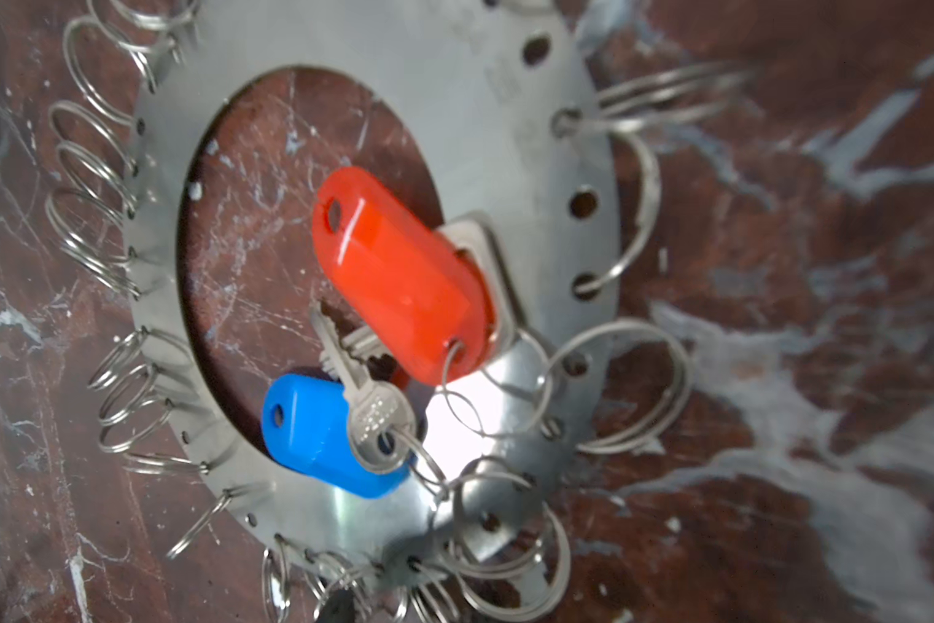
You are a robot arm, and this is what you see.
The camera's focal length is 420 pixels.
Which side should I shove the blue key seen at x=303, y=423 from, right or left, so it slides out of the frame across the more distant side edge?
left
Would you need to add to the blue key seen at x=303, y=423's x-coordinate to reach the centre's x?
yes
